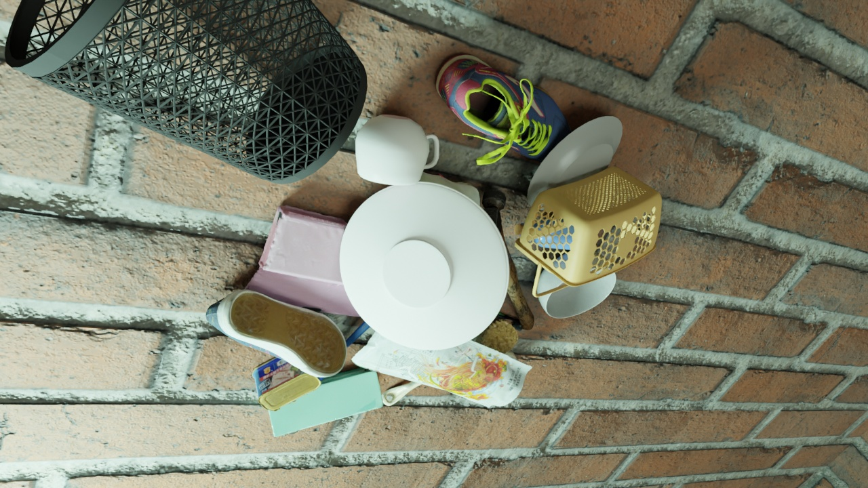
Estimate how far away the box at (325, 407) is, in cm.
105.6
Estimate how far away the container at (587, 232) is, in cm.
90.3
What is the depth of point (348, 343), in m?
0.975
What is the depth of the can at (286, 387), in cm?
97.4
